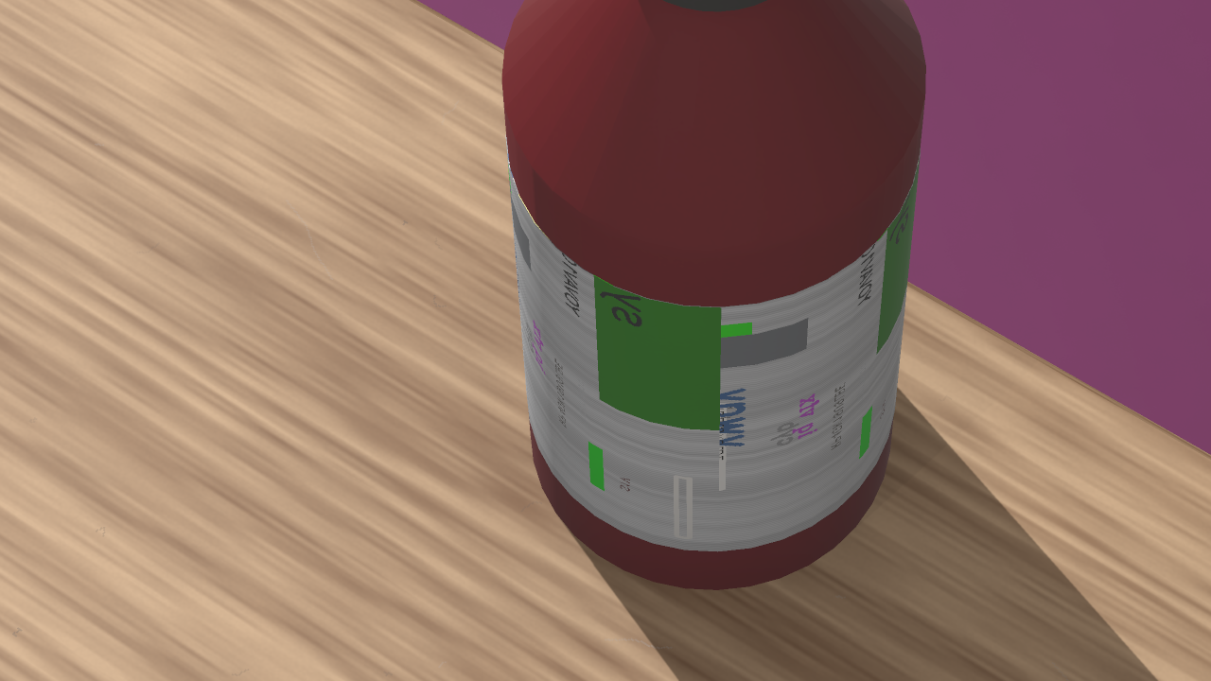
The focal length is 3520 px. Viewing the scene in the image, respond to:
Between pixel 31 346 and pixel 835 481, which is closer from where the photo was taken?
pixel 835 481

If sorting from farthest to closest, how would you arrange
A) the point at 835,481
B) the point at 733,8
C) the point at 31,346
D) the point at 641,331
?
1. the point at 31,346
2. the point at 835,481
3. the point at 641,331
4. the point at 733,8

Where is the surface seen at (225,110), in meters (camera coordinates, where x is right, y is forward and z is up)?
(-0.073, 0.680, 0.045)

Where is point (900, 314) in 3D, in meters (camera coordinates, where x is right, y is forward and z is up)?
(0.049, 0.587, 0.004)

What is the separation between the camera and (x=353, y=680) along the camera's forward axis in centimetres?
61.7

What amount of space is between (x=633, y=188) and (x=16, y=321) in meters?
0.174

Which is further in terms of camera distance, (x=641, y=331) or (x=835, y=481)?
(x=835, y=481)

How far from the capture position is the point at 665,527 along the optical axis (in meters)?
0.607

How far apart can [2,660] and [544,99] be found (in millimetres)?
160

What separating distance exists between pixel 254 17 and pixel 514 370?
9.6 cm

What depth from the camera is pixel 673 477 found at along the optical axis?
0.590m

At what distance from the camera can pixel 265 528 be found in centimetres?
63.3

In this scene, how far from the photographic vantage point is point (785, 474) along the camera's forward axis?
1.944ft

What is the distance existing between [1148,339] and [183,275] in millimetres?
897

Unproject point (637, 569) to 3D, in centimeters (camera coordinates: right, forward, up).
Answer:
(0.6, 62.5, -4.1)

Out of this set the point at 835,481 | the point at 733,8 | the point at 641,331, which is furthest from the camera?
the point at 835,481

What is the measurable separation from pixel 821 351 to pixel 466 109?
140 mm

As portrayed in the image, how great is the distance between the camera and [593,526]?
24.42 inches

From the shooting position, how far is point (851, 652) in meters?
0.618

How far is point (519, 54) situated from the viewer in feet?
1.778

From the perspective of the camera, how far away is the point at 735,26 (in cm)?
51.2

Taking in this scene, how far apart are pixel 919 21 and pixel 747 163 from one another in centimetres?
108.2

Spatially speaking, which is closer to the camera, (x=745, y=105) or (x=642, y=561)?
(x=745, y=105)
